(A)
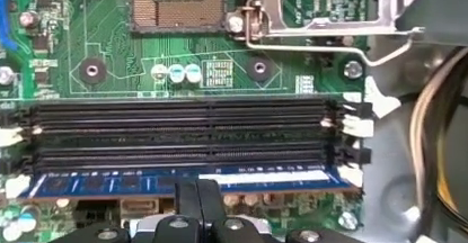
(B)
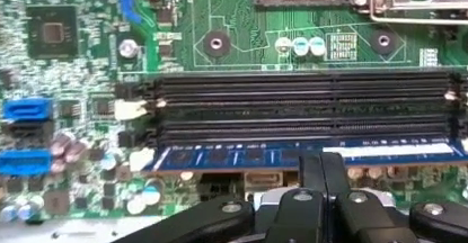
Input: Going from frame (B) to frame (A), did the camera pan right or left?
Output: right
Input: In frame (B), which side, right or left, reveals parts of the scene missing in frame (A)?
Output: left
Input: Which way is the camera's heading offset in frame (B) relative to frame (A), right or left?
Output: left
